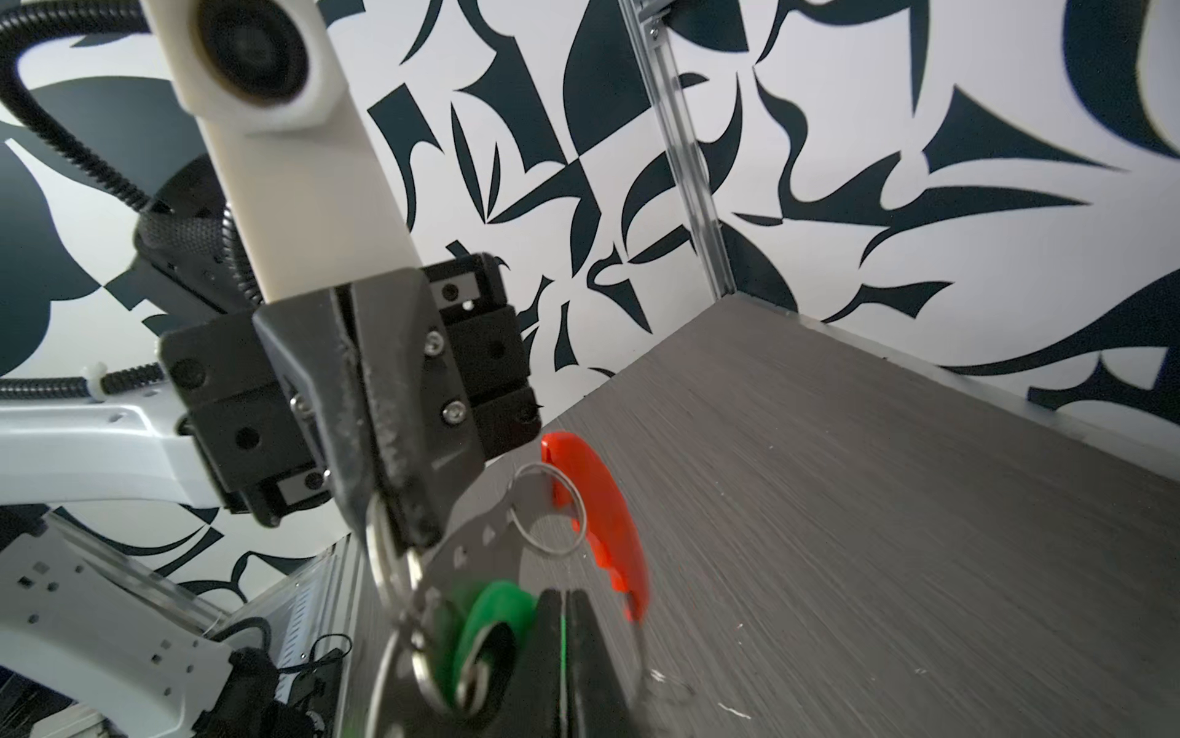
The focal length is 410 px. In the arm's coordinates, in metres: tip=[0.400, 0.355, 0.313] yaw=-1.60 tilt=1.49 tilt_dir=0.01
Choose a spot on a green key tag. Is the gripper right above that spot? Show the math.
Green key tag: pixel (495, 616)
Where the gripper would land: (570, 608)
Gap right in the picture ≈ -0.013 m
Gap up in the picture ≈ -0.004 m
Picture right, in the arm's axes = (cos(yaw), sin(yaw)) = (cos(-1.60), sin(-1.60)) = (-0.029, -1.000)
Picture up, in the arm's axes = (-sin(yaw), cos(yaw)) = (1.000, -0.029)
Move = gap right × picture right + gap up × picture up = -0.013 × (-0.029, -1.000) + (-0.004) × (1.000, -0.029) = (-0.004, 0.013) m
New position = tip + move = (0.400, 0.355) + (-0.004, 0.013) = (0.396, 0.368) m
Distance to move = √((-0.004)² + 0.013²) = 0.014 m
Lined up (within 0.02 m)? 0.014 < 0.02, so yes
